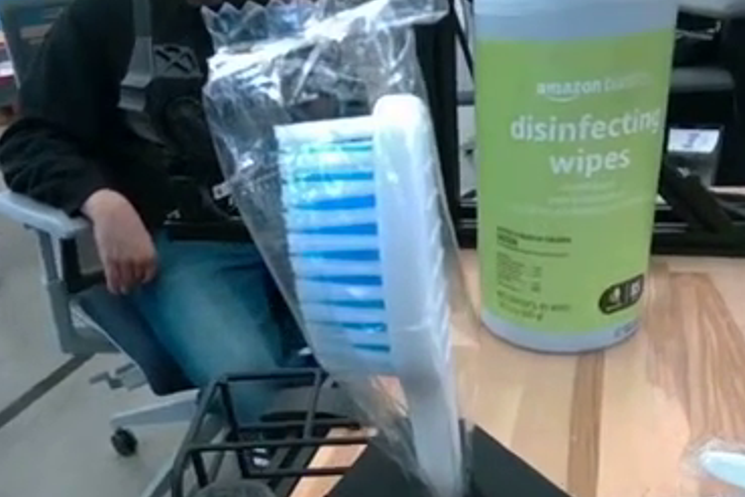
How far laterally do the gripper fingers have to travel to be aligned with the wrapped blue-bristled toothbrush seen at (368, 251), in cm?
Left 1.0 centimeters.
